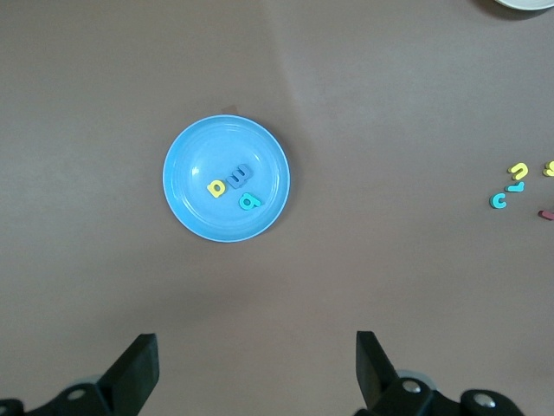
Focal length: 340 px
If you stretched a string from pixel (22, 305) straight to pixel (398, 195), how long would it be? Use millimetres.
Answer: 669 mm
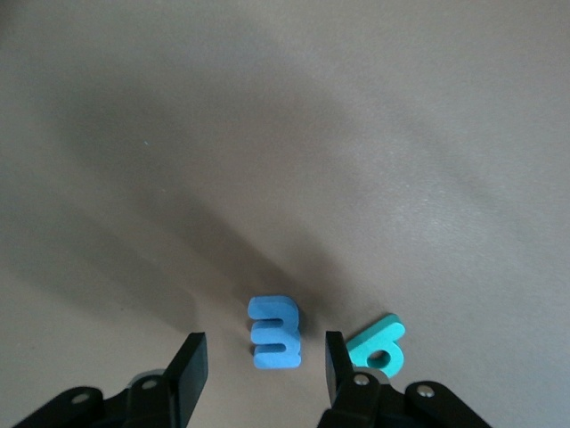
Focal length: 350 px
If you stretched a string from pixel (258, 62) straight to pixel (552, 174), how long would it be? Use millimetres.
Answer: 137 mm
